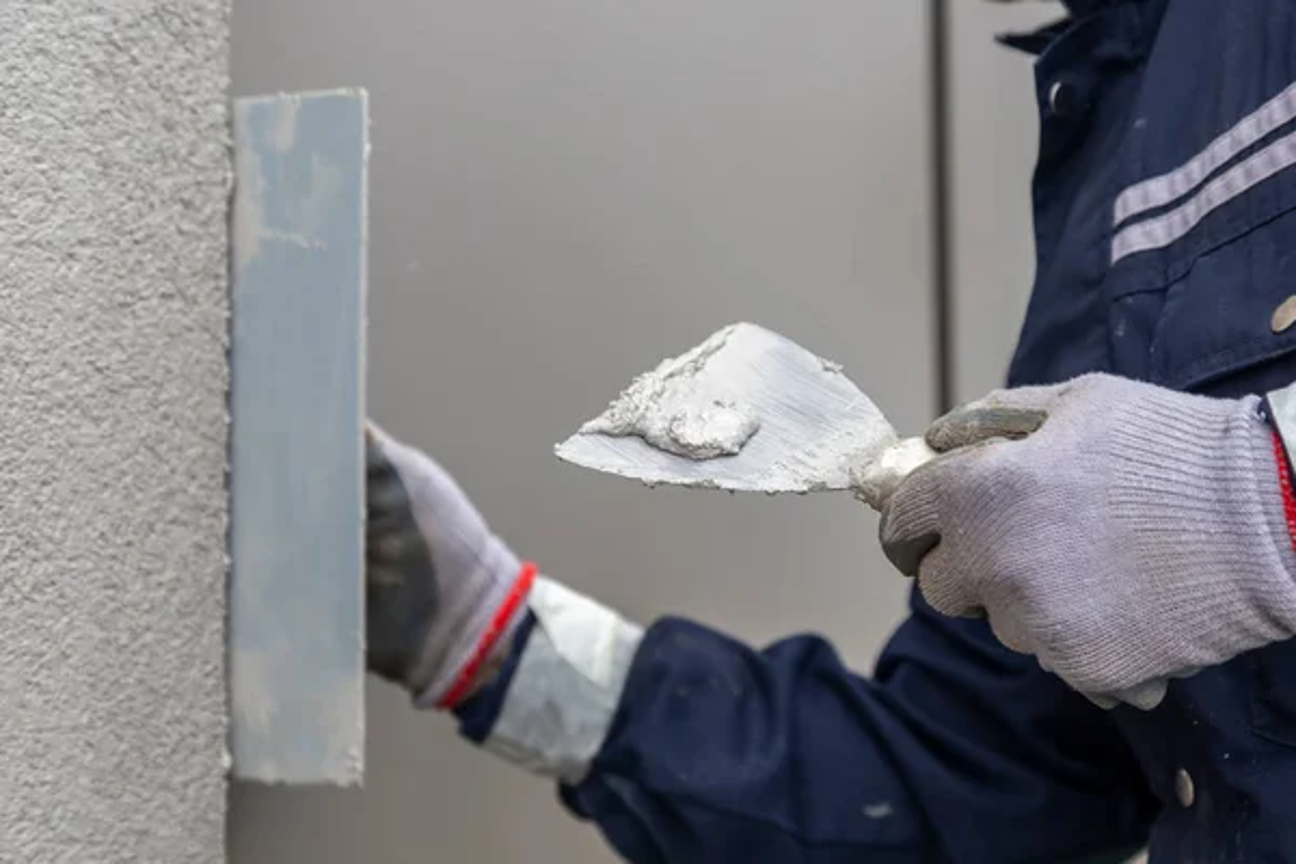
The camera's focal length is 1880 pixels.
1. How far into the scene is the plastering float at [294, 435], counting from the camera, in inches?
37.5 inches.
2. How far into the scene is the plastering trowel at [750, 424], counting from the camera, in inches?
35.2 inches.
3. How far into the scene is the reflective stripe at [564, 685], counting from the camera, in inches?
43.3 inches.
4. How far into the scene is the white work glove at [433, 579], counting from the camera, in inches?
42.2 inches.
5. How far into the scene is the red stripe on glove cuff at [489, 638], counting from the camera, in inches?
43.0 inches.
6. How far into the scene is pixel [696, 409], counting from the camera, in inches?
35.1 inches.
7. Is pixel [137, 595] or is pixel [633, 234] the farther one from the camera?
Pixel [633, 234].
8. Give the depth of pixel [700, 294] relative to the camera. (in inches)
47.7 inches.
